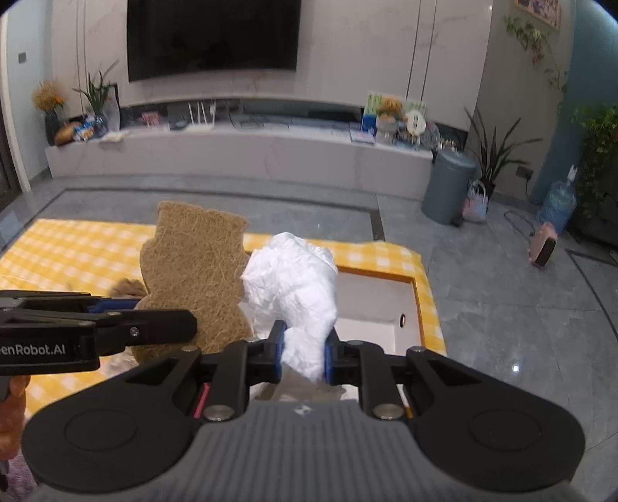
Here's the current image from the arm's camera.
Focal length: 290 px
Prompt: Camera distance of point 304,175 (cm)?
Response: 168 cm

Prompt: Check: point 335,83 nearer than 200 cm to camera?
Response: Yes

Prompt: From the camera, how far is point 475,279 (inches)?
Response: 47 in

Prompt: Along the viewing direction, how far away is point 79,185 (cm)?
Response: 170 cm

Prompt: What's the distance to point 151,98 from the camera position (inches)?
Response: 63 in

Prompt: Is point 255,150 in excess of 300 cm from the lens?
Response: No

